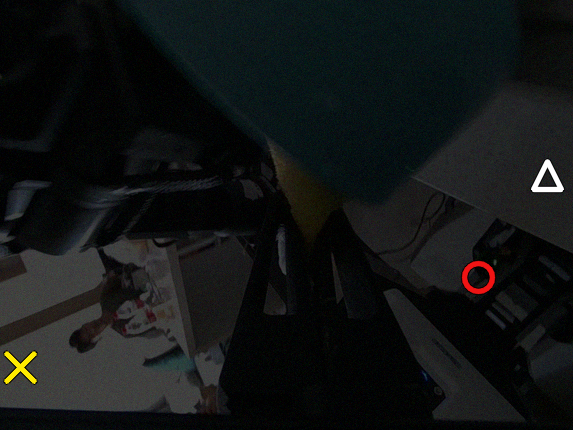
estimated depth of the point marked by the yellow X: 3126 mm.
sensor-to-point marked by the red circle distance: 1083 mm.
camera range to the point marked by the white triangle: 278 mm.
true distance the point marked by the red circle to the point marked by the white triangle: 898 mm.
